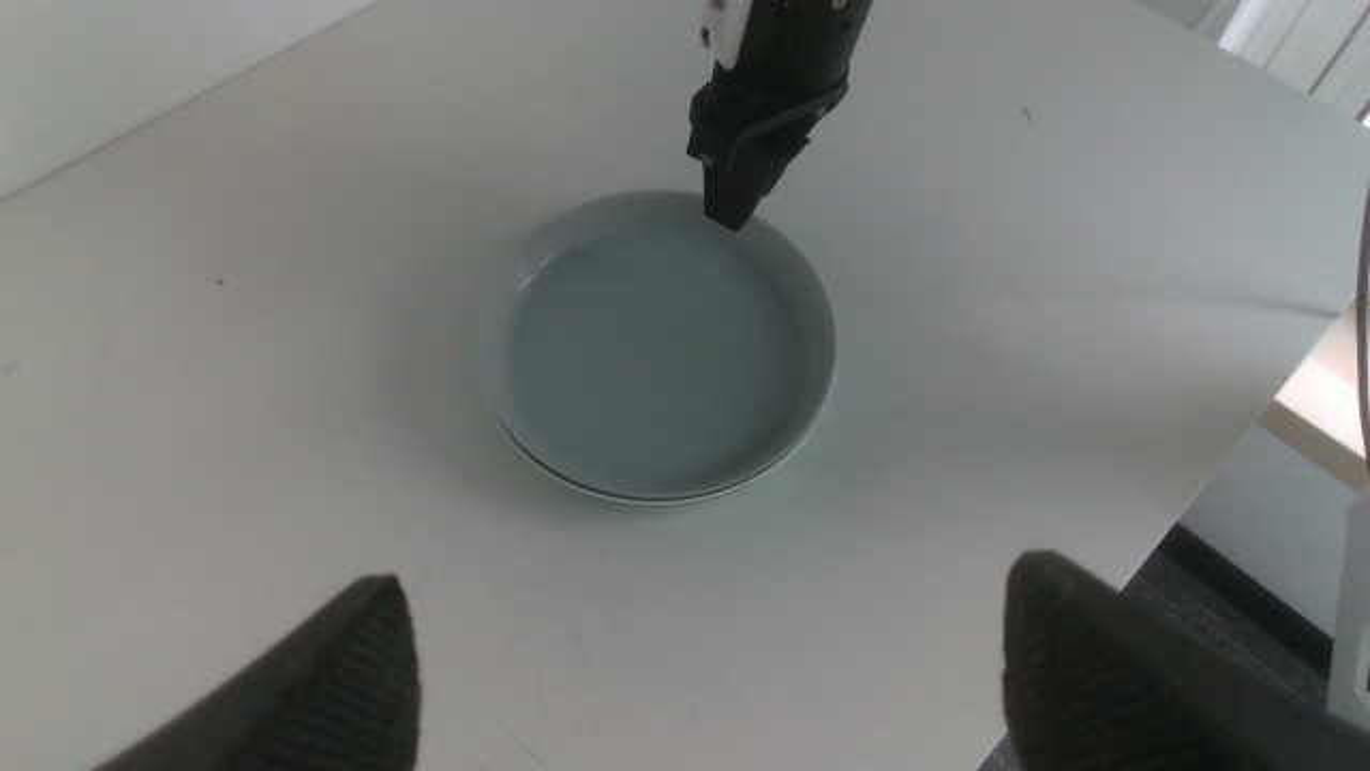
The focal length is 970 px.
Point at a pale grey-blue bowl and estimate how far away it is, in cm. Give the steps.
Location: (651, 341)
Opposite edges: (497, 287), (819, 414)
Size in pixels = √((819 - 497)² + (414 - 287)²) = 346 px
Real size ≈ 18.9 cm
Depth = focal length · real size / size in pixels = 970 · 18.9 / 346 = 53.0 cm
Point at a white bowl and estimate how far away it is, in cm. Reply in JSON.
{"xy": [641, 493], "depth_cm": 47.0}
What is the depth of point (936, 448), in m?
0.507
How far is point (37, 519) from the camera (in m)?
0.475
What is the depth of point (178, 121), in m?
0.633
